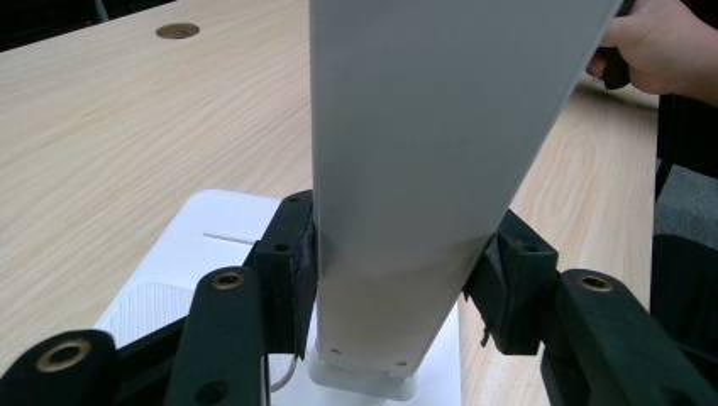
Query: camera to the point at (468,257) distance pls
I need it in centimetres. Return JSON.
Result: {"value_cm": 8.6}
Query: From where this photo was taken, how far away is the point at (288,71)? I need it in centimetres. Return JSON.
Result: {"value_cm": 38.3}
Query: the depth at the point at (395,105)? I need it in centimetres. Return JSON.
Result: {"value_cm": 6.1}
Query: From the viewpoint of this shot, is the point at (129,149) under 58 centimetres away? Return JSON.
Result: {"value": true}
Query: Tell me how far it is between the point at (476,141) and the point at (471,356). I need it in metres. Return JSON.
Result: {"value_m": 0.158}
